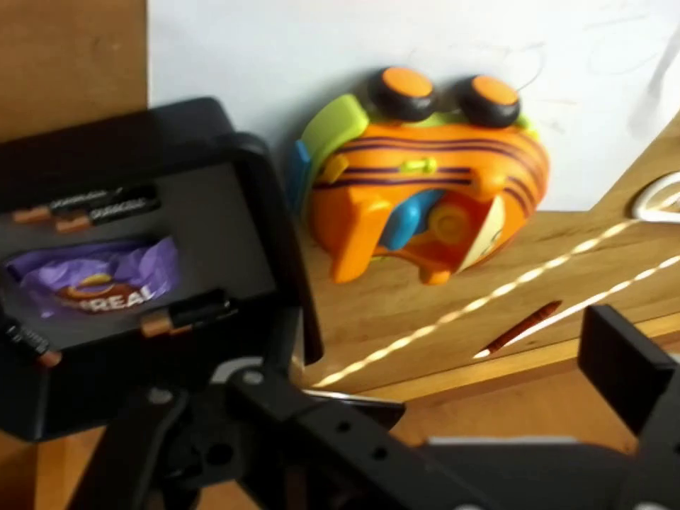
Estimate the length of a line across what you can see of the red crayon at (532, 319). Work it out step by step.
Physical size ≈ 8.8 cm
Endpoints: (485, 351), (562, 300)
Size in pixels = √((562 - 485)² + (351 - 300)²) = 92 px
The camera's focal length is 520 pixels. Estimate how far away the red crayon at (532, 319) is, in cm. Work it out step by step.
Distance from the camera = focal length × physical size / size in pixels = 520 × 8.8 / 92 = 49.7 cm
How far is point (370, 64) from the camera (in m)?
0.217
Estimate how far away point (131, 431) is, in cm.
9.6
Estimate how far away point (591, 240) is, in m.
0.395
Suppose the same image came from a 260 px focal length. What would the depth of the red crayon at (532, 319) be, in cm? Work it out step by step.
Distance from the camera = focal length × physical size / size in pixels = 260 × 8.8 / 92 = 24.9 cm
